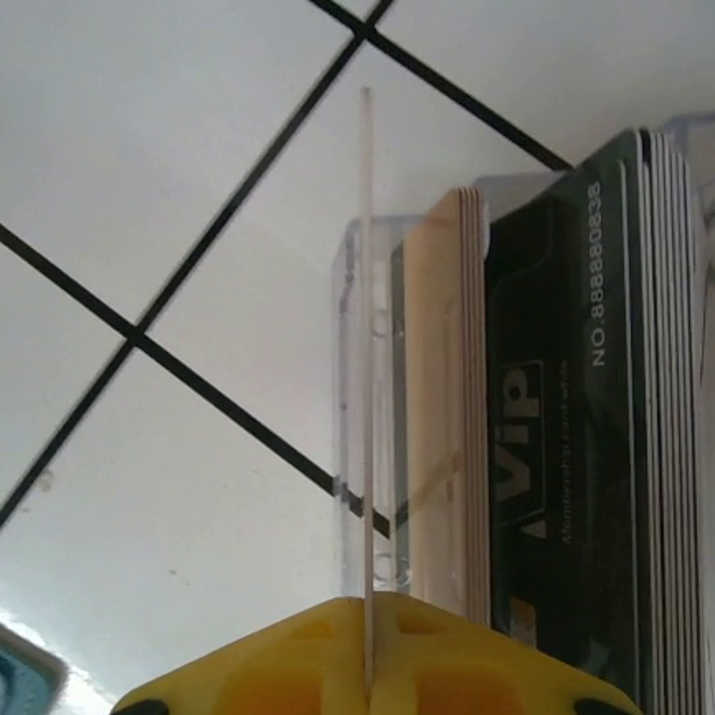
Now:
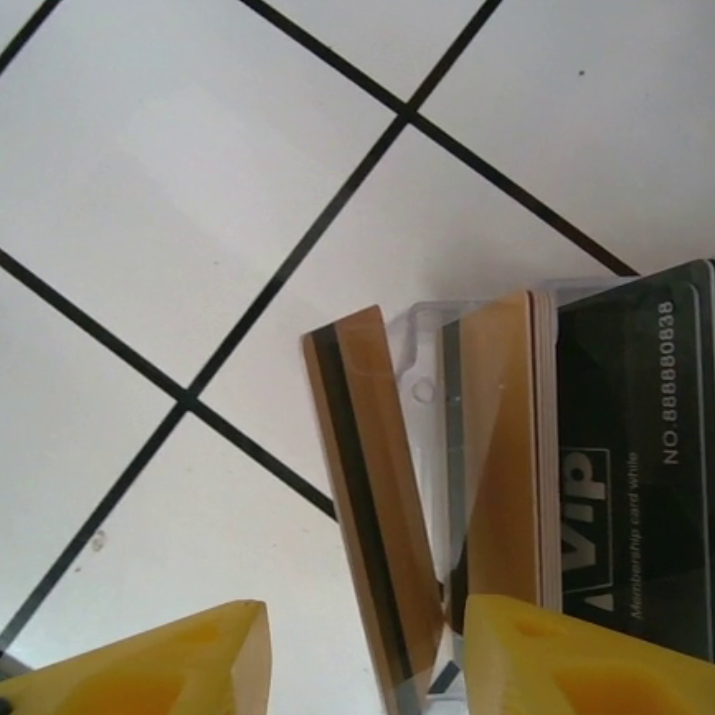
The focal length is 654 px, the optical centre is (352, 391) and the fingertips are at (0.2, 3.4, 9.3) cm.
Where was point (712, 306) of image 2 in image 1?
[639, 179]
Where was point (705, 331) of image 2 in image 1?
[632, 209]
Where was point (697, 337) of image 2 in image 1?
[624, 218]
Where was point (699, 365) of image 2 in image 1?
[625, 249]
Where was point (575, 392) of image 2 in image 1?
[511, 302]
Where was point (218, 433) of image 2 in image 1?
[167, 370]
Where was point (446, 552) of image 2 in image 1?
[391, 496]
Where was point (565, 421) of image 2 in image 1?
[501, 336]
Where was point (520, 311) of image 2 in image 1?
[454, 216]
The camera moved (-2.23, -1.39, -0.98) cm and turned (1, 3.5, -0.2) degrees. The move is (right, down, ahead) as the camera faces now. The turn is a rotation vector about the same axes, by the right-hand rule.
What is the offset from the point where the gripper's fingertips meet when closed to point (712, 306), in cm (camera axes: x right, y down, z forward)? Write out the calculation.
In image 1: (639, 179)
Lens distortion: small
Corrected for the turn = (639, 179) rotated by (-1, -3.5, 0.2) degrees = (592, 197)
Disparity in x = 592 − 712 = -120 px
Pixels from centre = 592 − 352 = 240 px
Depth = (focal length × move right − pixels from centre × move ahead) / disparity = (654 × (-2.23) − 240 × (-0.98)) / (-120) = (-1458.42 − (-235.2)) / (-120) = -1223.22 / (-120) = 10.2 cm
Right of the camera = (x − centre x) × depth / focal length = (712 − 352) × 10.2 / 654 = 5.6 cm
Down from the camera = (y − centre y) × depth / focal length = (306 − 391) × 10.2 / 654 = -1.3 cm
From the fingertips = (right, down, depth) − fingertips = (5.6, -1.3, 10.2) − (0.2, 3.4, 9.3) = (5.4, -4.7, 0.9) cm
Is that point where the fingertips would close? no
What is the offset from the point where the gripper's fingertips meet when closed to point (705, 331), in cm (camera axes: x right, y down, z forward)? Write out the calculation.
In image 1: (632, 209)
Lens distortion: small
Corrected for the turn = (632, 209) rotated by (-1, -3.5, 0.2) degrees = (585, 226)
Disparity in x = 585 − 705 = -120 px
Pixels from centre = 585 − 352 = 233 px
Depth = (focal length × move right − pixels from centre × move ahead) / disparity = (654 × (-2.23) − 233 × (-0.98)) / (-120) = (-1458.42 − (-228.34)) / (-120) = -1230.08 / (-120) = 10.3 cm
Right of the camera = (x − centre x) × depth / focal length = (705 − 352) × 10.3 / 654 = 5.6 cm
Down from the camera = (y − centre y) × depth / focal length = (331 − 391) × 10.3 / 654 = -0.9 cm
From the fingertips = (right, down, depth) − fingertips = (5.6, -0.9, 10.3) − (0.2, 3.4, 9.3) = (5.4, -4.3, 1.0) cm
Is that point where the fingertips would close? no
